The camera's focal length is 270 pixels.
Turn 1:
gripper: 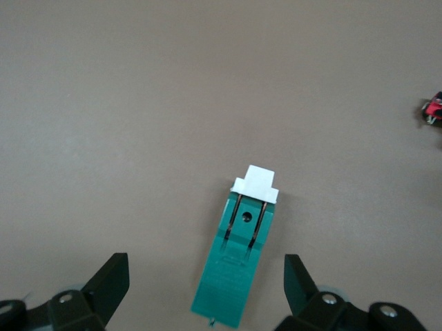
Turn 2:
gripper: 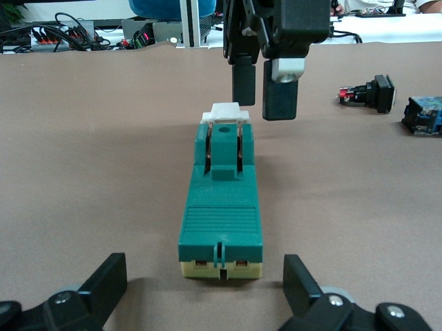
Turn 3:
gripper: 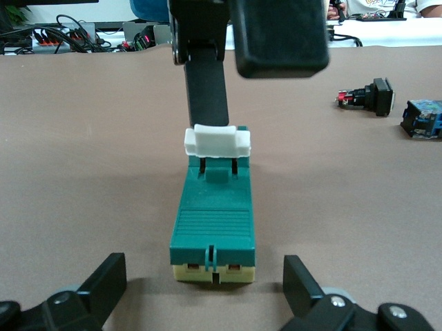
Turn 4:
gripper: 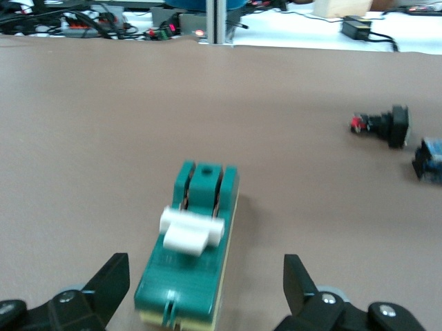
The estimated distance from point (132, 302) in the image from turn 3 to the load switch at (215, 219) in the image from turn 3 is 0.060 m.
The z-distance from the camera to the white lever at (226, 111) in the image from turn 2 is 0.219 m.
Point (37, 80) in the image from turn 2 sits 0.470 m from the camera.
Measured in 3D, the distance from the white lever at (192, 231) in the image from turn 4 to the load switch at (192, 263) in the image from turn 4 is 0.019 m.
